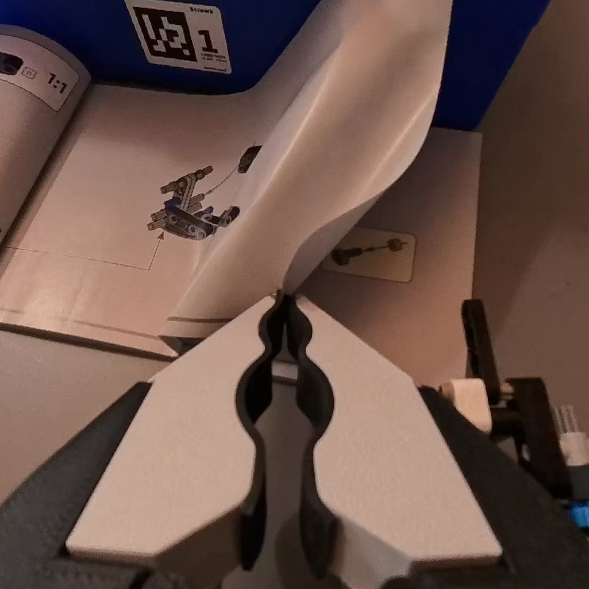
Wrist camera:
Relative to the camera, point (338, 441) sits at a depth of 0.080 metres.
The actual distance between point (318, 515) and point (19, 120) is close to 0.207 metres.
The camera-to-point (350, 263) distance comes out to 0.184 metres.
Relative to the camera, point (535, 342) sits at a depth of 0.170 metres.
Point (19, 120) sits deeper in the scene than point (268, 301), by 0.073 metres.
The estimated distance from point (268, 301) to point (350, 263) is 0.065 metres.
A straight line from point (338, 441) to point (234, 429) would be 0.019 metres long.
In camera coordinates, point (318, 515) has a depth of 0.069 metres.
